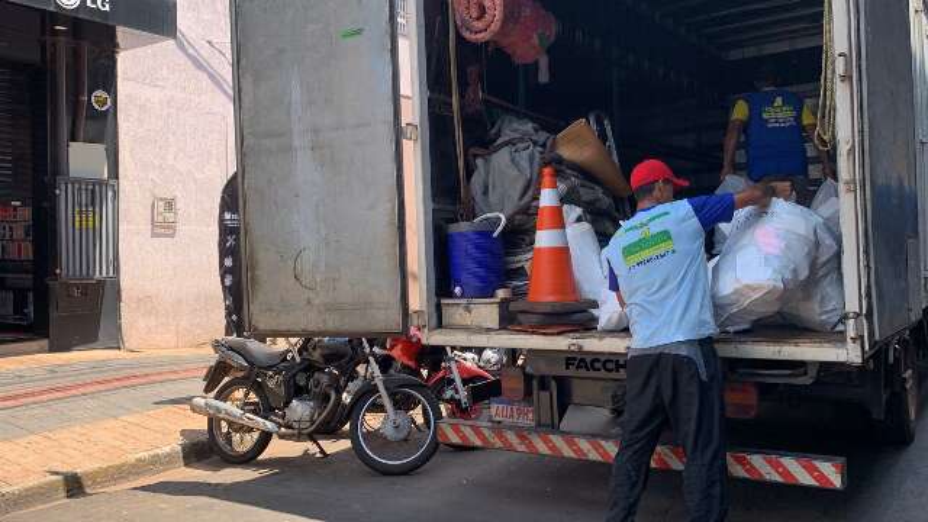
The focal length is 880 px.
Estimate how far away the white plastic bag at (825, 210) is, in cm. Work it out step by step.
Endpoints: (834, 180), (838, 242)
Real size ≈ 34.5 cm
Size in the image = sqrt((838 - 834)^2 + (242 - 180)^2) = 62 px
Distance = focal length * real size / size in the image = 880 * 34.5 / 62 = 489.7 cm
